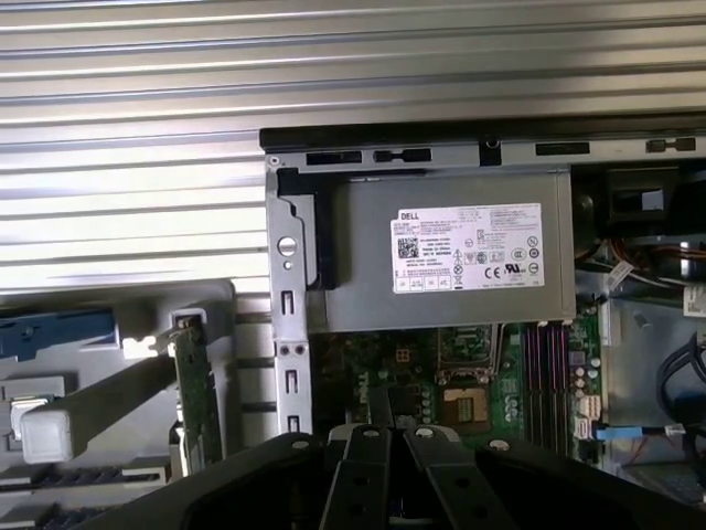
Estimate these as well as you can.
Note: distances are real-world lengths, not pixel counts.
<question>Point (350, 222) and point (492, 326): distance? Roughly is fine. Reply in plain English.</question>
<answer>It comes to 19 cm.</answer>
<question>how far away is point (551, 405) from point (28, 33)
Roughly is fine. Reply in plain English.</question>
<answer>About 55 cm.</answer>
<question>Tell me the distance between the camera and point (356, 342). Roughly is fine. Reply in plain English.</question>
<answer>Point (356, 342) sits about 37 cm away.</answer>
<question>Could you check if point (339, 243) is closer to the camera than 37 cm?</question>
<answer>Yes</answer>
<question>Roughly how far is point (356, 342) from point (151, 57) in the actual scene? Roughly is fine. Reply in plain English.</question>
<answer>Straight line: 30 cm.</answer>
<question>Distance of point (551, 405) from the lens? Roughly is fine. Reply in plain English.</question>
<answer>I'd say 36 cm.</answer>
